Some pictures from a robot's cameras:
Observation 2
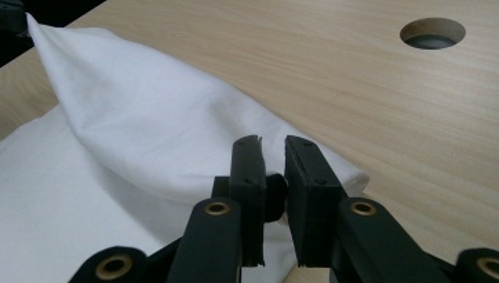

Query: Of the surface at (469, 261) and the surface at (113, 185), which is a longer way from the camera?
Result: The surface at (113, 185)
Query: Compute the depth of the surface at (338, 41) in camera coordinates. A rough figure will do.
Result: 298 millimetres
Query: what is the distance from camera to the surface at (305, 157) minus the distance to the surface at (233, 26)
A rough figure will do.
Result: -279 millimetres
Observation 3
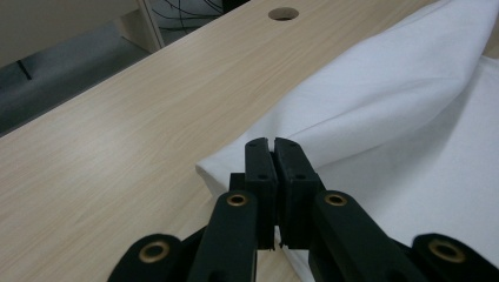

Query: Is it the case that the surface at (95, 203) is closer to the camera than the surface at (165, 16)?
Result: Yep
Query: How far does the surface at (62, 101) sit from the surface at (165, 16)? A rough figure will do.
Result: 1026 millimetres
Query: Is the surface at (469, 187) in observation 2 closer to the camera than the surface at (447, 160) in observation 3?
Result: Yep
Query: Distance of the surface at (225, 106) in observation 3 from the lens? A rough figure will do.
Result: 282 millimetres
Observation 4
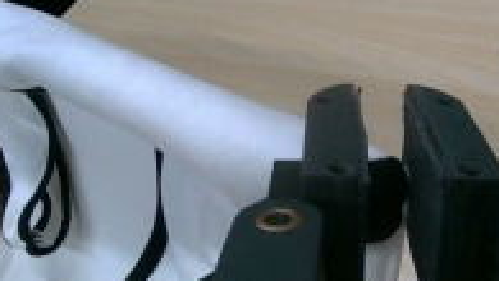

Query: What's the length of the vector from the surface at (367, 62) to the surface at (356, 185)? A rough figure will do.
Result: 268 millimetres
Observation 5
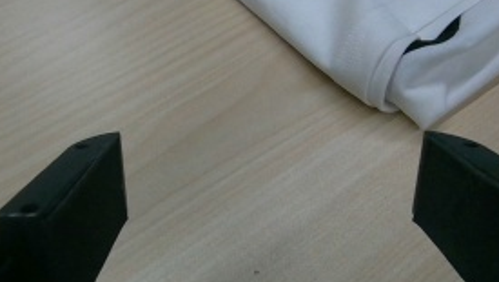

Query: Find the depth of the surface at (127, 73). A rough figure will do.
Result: 205 millimetres
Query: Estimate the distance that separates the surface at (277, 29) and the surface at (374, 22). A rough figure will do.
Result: 55 millimetres
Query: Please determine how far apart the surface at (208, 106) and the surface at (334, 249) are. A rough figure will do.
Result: 88 millimetres
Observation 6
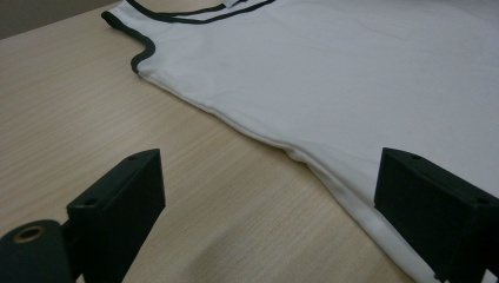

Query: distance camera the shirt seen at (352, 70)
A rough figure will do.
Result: 205 millimetres
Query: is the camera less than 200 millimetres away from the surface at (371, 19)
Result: Nope
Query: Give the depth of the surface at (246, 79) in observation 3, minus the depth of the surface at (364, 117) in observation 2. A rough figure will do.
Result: 83 millimetres
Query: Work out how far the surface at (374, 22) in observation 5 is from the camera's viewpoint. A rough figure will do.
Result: 178 millimetres
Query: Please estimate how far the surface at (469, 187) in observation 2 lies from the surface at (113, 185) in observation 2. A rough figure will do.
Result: 249 millimetres
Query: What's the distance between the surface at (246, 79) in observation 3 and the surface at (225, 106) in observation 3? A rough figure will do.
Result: 52 millimetres
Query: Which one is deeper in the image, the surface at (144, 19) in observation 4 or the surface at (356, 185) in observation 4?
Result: The surface at (144, 19) in observation 4
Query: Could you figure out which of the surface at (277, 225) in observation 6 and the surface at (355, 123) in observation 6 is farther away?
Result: The surface at (355, 123) in observation 6
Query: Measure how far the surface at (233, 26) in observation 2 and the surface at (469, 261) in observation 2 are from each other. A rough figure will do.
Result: 358 millimetres
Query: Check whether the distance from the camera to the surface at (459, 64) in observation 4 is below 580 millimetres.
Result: Yep
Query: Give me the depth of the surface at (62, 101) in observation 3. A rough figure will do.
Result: 1473 millimetres
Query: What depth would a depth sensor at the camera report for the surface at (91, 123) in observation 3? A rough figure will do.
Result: 285 millimetres
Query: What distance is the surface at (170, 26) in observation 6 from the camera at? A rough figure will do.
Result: 308 millimetres
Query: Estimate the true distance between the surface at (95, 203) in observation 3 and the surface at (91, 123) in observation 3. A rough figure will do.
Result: 111 millimetres
